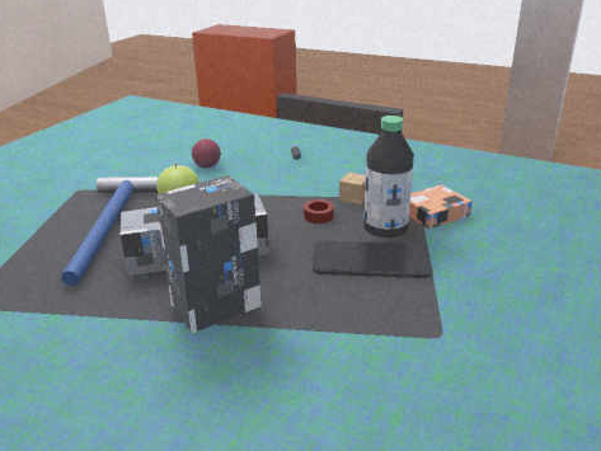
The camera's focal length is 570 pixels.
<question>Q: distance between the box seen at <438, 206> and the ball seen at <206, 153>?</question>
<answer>441mm</answer>
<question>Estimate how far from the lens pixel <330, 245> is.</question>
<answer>835mm</answer>
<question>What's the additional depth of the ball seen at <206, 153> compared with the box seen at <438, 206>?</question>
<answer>173mm</answer>
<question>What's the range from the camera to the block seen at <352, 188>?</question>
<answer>950mm</answer>
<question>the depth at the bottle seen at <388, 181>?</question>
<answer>821mm</answer>
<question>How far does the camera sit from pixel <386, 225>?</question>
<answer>858mm</answer>
